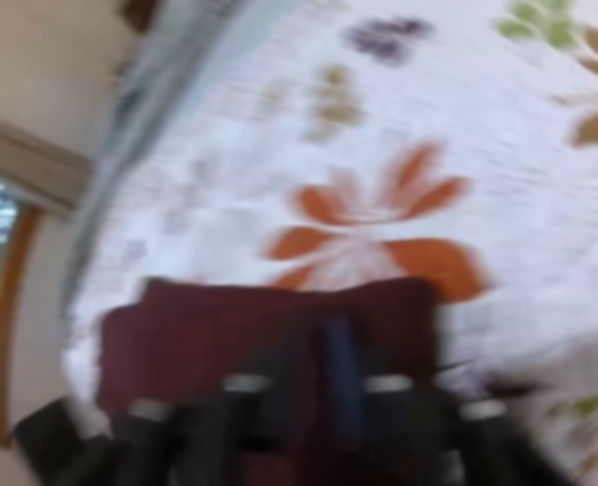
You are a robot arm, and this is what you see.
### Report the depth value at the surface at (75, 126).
about 152.7 cm

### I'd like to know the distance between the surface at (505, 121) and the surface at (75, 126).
about 221.2 cm

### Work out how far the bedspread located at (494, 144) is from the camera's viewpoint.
about 14.0 cm

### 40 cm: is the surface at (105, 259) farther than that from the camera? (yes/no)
yes

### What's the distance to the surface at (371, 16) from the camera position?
about 27.2 cm

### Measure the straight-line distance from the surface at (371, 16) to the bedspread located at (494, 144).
about 24.0 cm

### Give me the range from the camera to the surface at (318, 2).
about 42.4 cm

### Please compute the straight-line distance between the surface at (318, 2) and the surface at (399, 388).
about 57.9 cm

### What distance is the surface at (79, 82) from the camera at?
about 154.5 cm

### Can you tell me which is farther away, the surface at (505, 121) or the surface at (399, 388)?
the surface at (505, 121)

